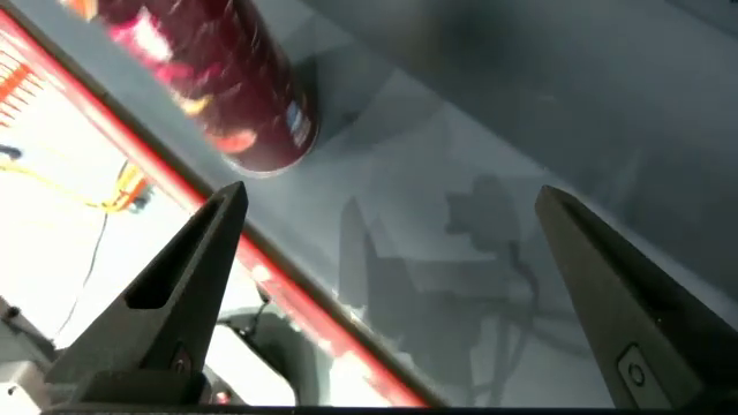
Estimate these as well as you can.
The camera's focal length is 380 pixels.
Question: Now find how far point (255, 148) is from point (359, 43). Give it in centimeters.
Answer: 12.5

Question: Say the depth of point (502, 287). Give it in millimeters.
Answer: 225

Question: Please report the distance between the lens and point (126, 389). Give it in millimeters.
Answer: 61

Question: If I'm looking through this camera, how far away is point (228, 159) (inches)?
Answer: 9.8

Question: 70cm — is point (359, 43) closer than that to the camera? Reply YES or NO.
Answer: YES

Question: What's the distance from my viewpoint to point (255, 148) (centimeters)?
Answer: 20.7

